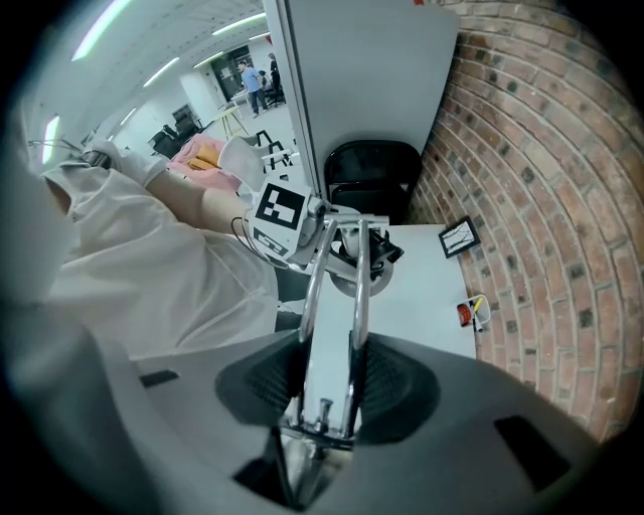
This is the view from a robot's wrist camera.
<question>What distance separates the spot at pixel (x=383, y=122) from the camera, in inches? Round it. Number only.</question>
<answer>17</answer>
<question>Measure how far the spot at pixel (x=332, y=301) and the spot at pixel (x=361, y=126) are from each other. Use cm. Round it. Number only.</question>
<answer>64</answer>
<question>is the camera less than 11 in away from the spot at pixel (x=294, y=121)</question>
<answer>Nope</answer>
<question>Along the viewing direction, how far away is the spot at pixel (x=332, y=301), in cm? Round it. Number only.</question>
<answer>50</answer>
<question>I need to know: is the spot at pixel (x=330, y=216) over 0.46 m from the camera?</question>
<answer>Nope</answer>
